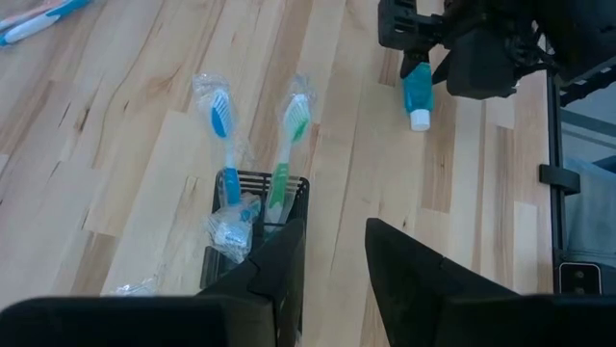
### Looking from the teal tube @ (418, 81) in the image, is the toothbrush @ (43, 20) up or down?
Up

### Which horizontal direction in the frame leads the toothbrush @ (43, 20) to the white cap @ (420, 115)?
Right

### The teal tube @ (418, 81) is the target. Which way does the toothbrush @ (43, 20) have to move in the image to reach it, right or left?
Right

### Will the fingertips go beyond the white cap @ (420, 115) if the gripper is pushed forward 0.5 metres? Yes or no?
Yes

### Compared to the toothbrush @ (43, 20), which way vertically is the white cap @ (420, 115) in the image, down or up?
Down

